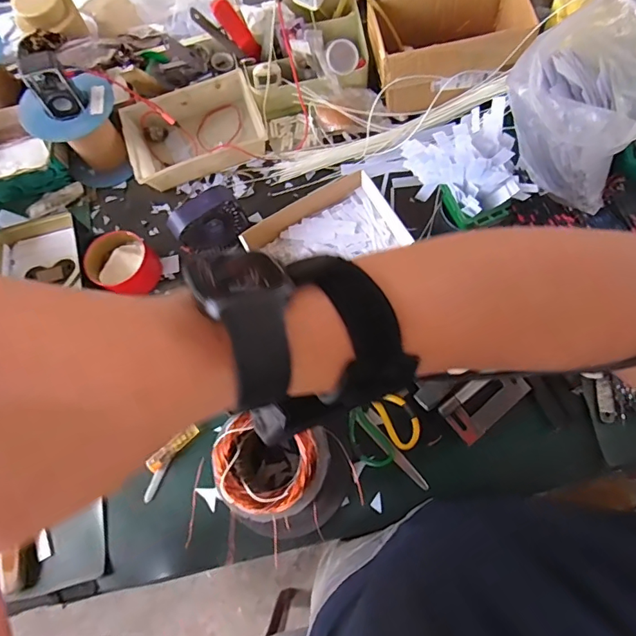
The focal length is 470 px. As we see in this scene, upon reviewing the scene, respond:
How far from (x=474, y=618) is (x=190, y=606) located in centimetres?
141.9

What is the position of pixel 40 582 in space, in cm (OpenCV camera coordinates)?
(-40.1, 38.5, 74.7)

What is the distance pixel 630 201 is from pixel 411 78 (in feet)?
1.47

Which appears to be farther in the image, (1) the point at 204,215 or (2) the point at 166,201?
(2) the point at 166,201

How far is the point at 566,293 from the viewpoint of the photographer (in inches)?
9.17

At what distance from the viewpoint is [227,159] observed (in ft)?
2.90

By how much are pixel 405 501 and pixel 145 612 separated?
3.610 ft

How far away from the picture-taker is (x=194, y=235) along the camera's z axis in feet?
2.60

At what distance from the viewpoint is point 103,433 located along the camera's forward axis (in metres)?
0.15

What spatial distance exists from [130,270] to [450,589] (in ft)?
2.43

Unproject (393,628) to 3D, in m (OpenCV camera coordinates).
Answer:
(0.055, 0.218, 0.340)

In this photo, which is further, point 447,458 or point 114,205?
point 114,205

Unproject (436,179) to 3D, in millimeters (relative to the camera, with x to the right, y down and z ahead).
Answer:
(185, -217, 711)

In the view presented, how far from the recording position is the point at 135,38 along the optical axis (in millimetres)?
1020

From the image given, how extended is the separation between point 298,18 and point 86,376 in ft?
3.06

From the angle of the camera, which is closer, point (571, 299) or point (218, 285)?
point (571, 299)

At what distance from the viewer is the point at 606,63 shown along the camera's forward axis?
66.7cm

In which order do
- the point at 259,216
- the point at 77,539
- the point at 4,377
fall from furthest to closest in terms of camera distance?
the point at 259,216 → the point at 77,539 → the point at 4,377

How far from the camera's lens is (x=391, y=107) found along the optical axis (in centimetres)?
88.1

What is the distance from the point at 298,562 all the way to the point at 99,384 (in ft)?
4.90

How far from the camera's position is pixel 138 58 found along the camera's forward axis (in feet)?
3.09

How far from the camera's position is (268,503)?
603 mm

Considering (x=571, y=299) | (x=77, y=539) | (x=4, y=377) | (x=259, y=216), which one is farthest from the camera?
(x=259, y=216)
